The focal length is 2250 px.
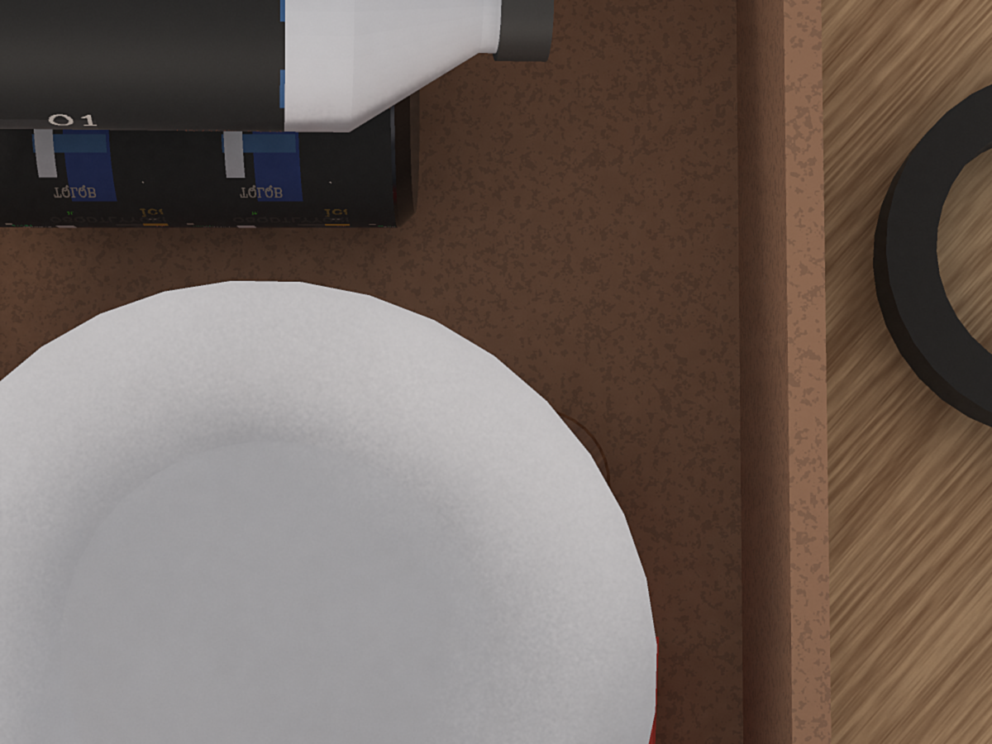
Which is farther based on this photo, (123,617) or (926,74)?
(926,74)

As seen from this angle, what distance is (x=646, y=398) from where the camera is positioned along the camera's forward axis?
0.656 metres

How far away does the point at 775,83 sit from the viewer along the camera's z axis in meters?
0.567

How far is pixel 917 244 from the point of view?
639 mm

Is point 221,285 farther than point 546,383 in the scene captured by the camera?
No

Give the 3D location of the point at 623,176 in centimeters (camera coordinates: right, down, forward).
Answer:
(3.8, -5.8, 66.3)

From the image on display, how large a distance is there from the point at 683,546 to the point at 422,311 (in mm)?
102

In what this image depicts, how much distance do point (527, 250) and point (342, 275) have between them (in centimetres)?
5.5

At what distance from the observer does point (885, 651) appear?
650 mm

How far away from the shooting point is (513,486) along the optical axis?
54.7 cm

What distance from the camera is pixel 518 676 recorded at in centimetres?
55.8

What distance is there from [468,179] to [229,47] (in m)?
0.139

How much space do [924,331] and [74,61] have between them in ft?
0.823

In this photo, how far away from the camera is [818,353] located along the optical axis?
539 mm

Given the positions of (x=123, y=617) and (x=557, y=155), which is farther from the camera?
(x=557, y=155)

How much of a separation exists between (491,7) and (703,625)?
196 millimetres

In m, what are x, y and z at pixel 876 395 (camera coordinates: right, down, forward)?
(0.111, 0.007, 0.658)

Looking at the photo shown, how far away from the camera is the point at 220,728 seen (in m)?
0.567

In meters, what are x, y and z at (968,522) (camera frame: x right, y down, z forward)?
(0.137, 0.044, 0.654)

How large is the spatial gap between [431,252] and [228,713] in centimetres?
16.1

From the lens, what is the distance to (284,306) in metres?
0.540
